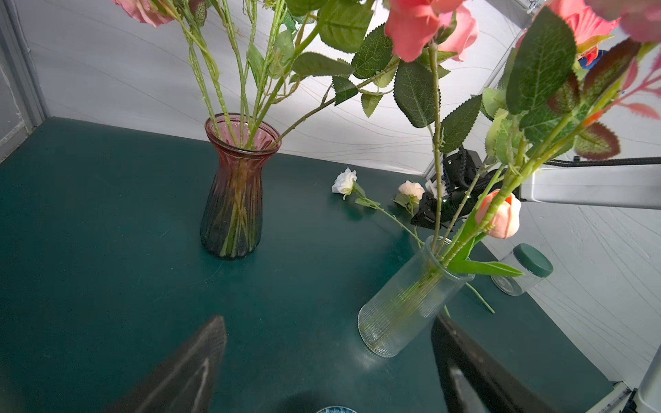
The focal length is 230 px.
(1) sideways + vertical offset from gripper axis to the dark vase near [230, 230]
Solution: Shift 15.5 centimeters to the left and 12.1 centimeters down.
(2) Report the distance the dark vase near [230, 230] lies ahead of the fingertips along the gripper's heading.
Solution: 25.0 centimeters more.
